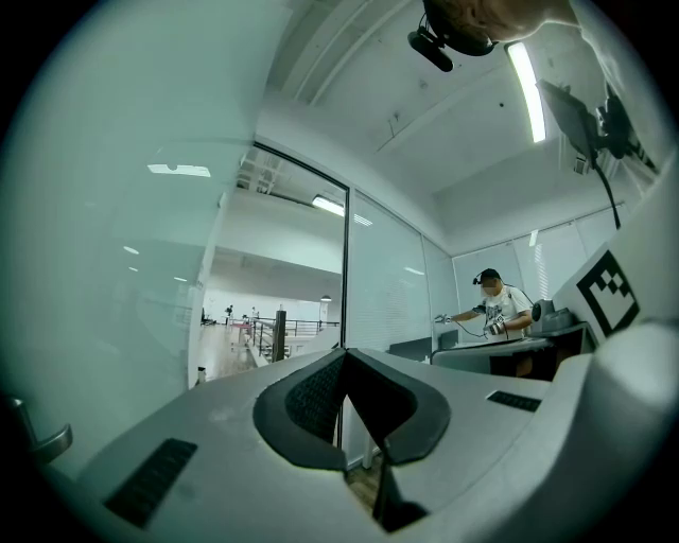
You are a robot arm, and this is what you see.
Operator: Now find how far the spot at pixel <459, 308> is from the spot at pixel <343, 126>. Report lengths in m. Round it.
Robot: 3.4
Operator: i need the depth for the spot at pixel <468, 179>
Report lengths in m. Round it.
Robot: 2.4
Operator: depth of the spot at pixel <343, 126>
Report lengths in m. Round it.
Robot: 1.6
